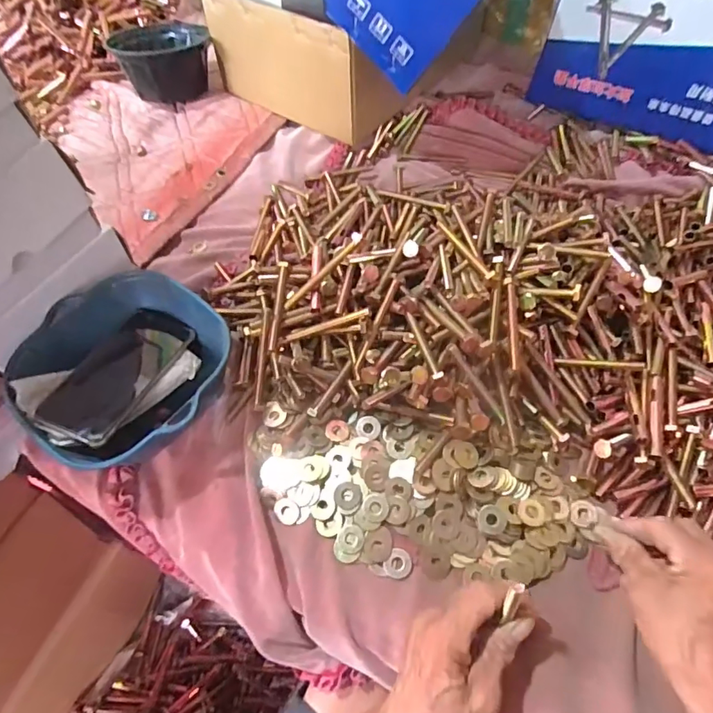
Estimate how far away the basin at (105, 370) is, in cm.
49.3
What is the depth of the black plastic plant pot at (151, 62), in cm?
81.3
